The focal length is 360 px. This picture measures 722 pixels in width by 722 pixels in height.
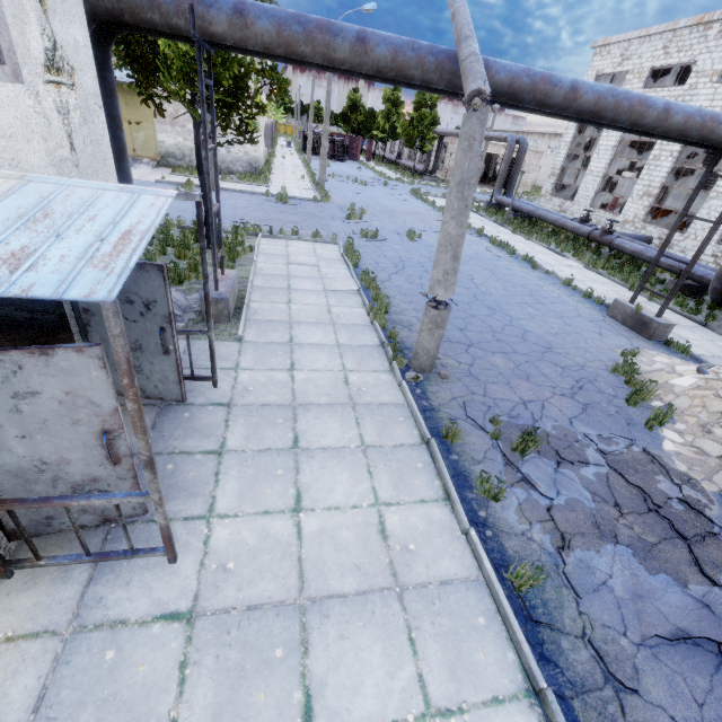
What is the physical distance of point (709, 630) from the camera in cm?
372

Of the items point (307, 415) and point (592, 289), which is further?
point (592, 289)

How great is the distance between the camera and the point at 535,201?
1644 inches

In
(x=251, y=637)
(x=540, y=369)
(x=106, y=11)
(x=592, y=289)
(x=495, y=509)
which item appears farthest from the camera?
(x=592, y=289)

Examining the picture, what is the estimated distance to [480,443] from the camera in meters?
5.86

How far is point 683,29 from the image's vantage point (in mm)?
19422

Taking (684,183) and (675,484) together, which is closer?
(675,484)

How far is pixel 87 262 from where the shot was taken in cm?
220

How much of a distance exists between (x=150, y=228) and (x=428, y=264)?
12433 mm

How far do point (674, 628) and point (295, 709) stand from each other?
3897 mm

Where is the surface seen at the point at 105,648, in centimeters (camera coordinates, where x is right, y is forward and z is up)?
(-217, 306, -243)

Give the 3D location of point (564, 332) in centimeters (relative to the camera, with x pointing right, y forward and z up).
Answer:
(580, 1029, 82)

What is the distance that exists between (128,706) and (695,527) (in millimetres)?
6821

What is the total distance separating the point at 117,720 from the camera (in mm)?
2721

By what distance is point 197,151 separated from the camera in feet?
34.5

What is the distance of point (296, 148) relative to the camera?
184 ft

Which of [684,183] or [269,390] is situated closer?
[269,390]

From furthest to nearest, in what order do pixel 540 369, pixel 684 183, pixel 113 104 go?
pixel 684 183 > pixel 540 369 > pixel 113 104

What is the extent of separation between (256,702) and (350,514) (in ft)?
6.21

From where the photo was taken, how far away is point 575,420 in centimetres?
679

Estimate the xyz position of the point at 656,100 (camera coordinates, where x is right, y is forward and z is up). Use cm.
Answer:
(585, 716, 516)

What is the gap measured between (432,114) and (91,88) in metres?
44.0

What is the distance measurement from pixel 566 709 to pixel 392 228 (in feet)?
59.9
